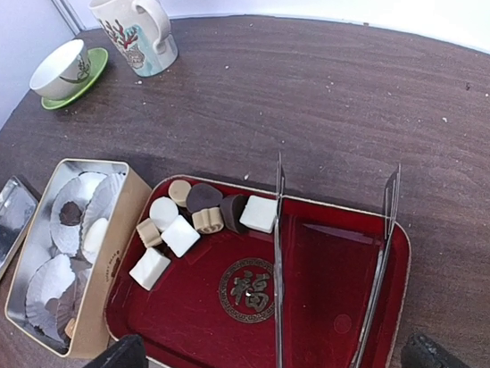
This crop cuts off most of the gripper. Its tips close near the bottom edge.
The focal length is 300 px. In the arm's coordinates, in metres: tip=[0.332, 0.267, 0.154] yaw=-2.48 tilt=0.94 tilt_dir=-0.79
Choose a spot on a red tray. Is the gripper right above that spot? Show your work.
Red tray: at (216, 340)
Spot straight below the gripper: (303, 352)
Gap right in the picture ≈ -0.071 m
Gap up in the picture ≈ 0.010 m
Picture right, in the arm's axes = (cos(yaw), sin(yaw)) = (cos(-2.48), sin(-2.48)) = (-0.789, -0.614)
Picture up, in the arm's axes = (-sin(yaw), cos(yaw)) = (0.614, -0.789)
Move = gap right * picture right + gap up * picture up = -0.071 * (-0.789, -0.614) + 0.010 * (0.614, -0.789) = (0.062, 0.036) m
New position = tip + move = (0.332, 0.267) + (0.062, 0.036) = (0.394, 0.303) m
Length of the move = sqrt(0.062^2 + 0.036^2) = 0.072 m
Lined up (within 0.02 m)? 0.072 >= 0.02, so no
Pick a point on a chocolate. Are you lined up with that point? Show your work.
Chocolate: at (203, 197)
Spot straight below the gripper: (303, 352)
Gap right in the picture ≈ -0.081 m
Gap up in the picture ≈ 0.132 m
Picture right, in the arm's axes = (cos(yaw), sin(yaw)) = (cos(-2.48), sin(-2.48)) = (-0.789, -0.614)
Picture up, in the arm's axes = (-sin(yaw), cos(yaw)) = (0.614, -0.789)
Move = gap right * picture right + gap up * picture up = -0.081 * (-0.789, -0.614) + 0.132 * (0.614, -0.789) = (0.145, -0.054) m
New position = tip + move = (0.332, 0.267) + (0.145, -0.054) = (0.477, 0.213) m
Length of the move = sqrt(0.145^2 + (-0.054)^2) = 0.155 m
Lined up (within 0.02 m)? 0.155 >= 0.02, so no
